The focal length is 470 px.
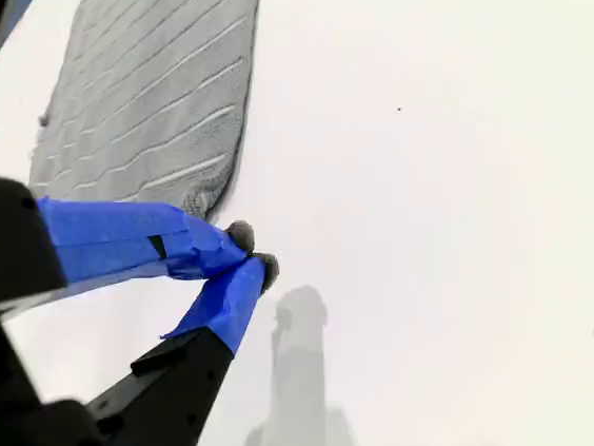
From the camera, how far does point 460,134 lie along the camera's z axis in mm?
145

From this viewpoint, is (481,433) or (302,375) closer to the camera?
(481,433)

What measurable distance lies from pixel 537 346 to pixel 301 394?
75mm

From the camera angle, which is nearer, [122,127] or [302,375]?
[302,375]

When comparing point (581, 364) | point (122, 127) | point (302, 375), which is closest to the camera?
point (581, 364)

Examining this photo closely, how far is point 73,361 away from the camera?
10.58 inches

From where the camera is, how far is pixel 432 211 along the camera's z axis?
14.4 cm

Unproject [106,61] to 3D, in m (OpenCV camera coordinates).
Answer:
(-0.162, -0.138, 0.405)

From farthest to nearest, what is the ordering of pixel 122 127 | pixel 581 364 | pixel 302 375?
pixel 122 127
pixel 302 375
pixel 581 364

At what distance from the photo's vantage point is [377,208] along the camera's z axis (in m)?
0.158

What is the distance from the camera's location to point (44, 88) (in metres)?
0.542

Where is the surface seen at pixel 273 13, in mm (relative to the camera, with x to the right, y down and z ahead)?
(-12, -106, 239)

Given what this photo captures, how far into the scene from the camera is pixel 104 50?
42.0 centimetres

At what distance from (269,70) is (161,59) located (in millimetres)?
128

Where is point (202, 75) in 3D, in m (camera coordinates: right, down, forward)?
(-0.054, -0.084, 0.270)

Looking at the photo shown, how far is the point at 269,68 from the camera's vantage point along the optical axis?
0.226 m

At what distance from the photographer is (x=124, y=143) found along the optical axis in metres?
0.320

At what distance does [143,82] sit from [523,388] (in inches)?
11.86

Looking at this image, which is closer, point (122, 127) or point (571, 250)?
point (571, 250)

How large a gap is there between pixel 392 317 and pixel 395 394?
21mm

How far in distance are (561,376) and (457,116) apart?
0.258 feet

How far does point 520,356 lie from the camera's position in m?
0.117

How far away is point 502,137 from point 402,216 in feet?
0.120
